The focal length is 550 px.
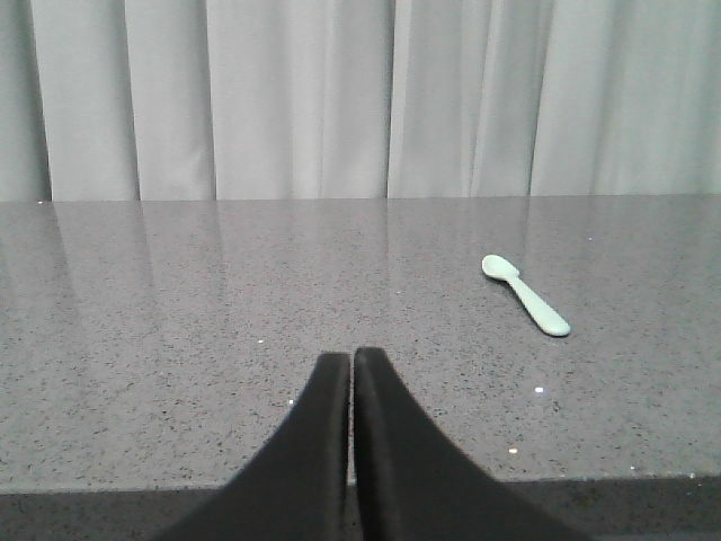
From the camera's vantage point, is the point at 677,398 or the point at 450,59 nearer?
the point at 677,398

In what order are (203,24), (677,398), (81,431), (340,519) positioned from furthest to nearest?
(203,24) > (677,398) > (81,431) > (340,519)

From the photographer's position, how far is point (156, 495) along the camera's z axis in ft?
0.945

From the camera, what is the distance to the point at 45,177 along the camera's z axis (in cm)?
90.3

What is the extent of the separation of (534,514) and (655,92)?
96.4cm

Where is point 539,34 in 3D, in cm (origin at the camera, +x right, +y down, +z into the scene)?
(28.4, -31.6, 84.0)

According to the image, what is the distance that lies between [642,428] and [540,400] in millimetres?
57

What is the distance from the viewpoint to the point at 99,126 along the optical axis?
85.7cm

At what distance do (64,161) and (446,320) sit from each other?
684mm

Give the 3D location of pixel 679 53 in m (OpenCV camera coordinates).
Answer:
(0.498, -0.292, 0.851)

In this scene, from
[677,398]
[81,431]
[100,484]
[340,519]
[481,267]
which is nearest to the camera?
[340,519]

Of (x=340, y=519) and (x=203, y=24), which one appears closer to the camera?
(x=340, y=519)

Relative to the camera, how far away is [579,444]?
31.6 cm

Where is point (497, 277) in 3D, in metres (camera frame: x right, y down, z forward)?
(0.144, 0.029, 0.543)

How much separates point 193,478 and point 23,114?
78.3cm

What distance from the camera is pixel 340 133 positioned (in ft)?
2.844

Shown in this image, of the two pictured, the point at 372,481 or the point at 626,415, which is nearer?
the point at 372,481

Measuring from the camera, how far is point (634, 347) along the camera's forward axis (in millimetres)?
422

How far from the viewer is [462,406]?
1.155 ft

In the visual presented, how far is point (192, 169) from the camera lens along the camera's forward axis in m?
0.881

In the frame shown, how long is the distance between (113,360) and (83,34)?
0.597 meters

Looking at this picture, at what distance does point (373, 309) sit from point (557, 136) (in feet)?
1.749

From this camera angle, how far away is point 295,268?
593mm
